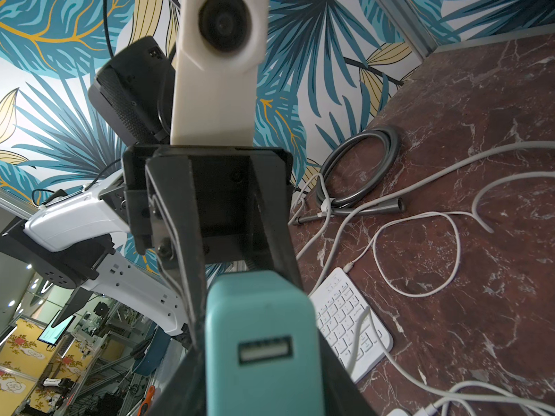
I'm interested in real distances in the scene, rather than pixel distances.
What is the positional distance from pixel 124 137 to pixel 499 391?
1.230 ft

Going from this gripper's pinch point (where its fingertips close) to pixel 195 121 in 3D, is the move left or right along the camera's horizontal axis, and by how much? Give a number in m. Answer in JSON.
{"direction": "left", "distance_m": 0.037}

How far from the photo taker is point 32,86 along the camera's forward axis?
514mm

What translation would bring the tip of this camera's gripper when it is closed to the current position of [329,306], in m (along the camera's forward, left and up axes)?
(0.300, -0.090, -0.102)

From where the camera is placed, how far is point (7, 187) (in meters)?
0.606

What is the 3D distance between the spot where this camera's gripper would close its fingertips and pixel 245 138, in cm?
10.0

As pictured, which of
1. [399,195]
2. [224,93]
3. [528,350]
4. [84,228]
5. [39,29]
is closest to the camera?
[224,93]

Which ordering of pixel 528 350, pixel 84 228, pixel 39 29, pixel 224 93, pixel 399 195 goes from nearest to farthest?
1. pixel 224 93
2. pixel 528 350
3. pixel 84 228
4. pixel 399 195
5. pixel 39 29

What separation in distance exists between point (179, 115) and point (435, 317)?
0.322m

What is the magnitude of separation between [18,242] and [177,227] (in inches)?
14.84

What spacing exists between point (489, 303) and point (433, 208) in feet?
0.443

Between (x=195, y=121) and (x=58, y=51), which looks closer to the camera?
(x=195, y=121)

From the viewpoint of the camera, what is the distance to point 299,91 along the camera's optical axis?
0.626 meters

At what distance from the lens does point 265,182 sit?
0.115 m

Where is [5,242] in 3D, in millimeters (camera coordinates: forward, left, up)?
(286, 370, -44)

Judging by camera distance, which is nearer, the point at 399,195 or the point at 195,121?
the point at 195,121

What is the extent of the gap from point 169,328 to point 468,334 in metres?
0.455

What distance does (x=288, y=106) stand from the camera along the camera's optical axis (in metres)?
0.639

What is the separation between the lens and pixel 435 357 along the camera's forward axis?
26.1 cm

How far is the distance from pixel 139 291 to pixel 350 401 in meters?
0.445

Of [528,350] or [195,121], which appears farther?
[528,350]

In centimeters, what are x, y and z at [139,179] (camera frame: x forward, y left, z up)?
(12.4, 7.7, 1.5)

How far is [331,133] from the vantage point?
27.03 inches

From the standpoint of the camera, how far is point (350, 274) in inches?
15.89

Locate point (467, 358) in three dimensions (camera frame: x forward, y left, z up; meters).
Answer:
(0.242, -0.180, -0.135)

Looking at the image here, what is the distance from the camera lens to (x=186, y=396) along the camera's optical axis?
0.197 ft

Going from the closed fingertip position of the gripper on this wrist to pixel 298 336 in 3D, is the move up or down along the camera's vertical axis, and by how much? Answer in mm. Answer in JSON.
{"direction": "up", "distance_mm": 19}
